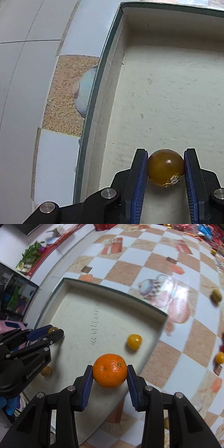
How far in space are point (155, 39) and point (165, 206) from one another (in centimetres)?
12.9

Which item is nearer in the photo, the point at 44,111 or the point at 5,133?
the point at 44,111

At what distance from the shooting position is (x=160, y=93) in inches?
5.71

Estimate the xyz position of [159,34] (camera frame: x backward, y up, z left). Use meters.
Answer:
(-0.154, 0.064, -0.037)

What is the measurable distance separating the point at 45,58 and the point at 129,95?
2.879 feet

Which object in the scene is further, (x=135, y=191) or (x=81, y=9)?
(x=81, y=9)

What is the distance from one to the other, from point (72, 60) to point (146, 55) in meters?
0.065

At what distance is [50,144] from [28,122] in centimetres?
79.9

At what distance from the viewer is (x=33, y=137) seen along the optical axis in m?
0.864

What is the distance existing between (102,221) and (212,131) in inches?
3.91

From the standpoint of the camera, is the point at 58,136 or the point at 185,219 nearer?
the point at 185,219

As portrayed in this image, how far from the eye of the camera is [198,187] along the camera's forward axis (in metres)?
0.079

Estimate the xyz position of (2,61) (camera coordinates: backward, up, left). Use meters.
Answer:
(-1.035, 0.270, 0.651)

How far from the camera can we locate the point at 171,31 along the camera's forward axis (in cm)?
14.9

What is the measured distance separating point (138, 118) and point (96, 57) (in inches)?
2.46

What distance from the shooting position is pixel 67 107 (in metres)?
0.165

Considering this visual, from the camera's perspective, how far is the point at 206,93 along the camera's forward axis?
134mm

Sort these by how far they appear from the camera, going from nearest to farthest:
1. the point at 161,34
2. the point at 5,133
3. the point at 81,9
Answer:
the point at 161,34
the point at 81,9
the point at 5,133

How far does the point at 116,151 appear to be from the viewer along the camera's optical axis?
5.80 inches

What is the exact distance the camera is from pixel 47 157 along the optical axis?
16.3 cm

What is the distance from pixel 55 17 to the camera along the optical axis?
3.171ft

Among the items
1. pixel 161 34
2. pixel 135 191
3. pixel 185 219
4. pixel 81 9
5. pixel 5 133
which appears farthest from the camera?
pixel 5 133

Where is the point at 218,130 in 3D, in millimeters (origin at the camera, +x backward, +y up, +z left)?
(-127, -14, -73)
